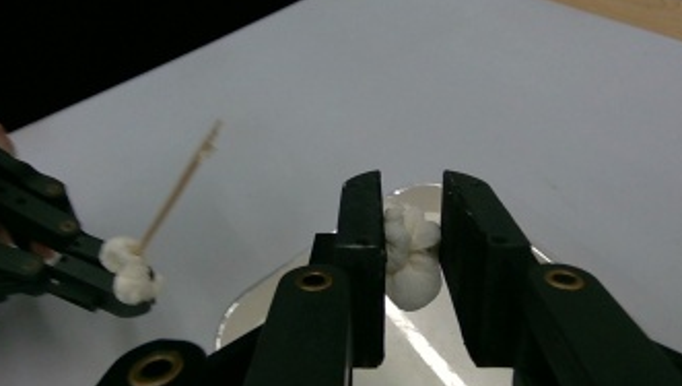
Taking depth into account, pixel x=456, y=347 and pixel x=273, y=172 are 17.8 centimetres apart.
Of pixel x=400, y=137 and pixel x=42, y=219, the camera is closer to pixel x=42, y=219.
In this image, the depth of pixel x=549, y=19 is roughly 36.6 centimetres.
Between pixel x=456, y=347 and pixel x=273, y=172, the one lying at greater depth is pixel x=273, y=172.
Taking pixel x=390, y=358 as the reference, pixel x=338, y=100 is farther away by 15.5 centimetres.
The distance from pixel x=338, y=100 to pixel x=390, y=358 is 21.8 centimetres.
